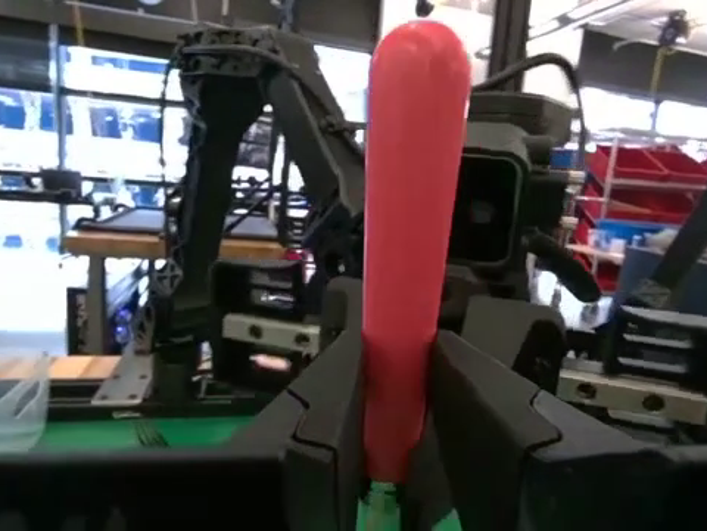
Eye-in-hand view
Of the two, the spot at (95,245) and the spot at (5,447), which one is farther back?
The spot at (95,245)
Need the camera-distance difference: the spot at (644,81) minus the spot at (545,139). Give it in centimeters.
427.6 cm
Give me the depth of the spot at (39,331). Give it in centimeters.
309.3 cm
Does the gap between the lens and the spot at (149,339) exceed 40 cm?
Yep
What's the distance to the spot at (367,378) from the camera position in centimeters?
10.0 cm
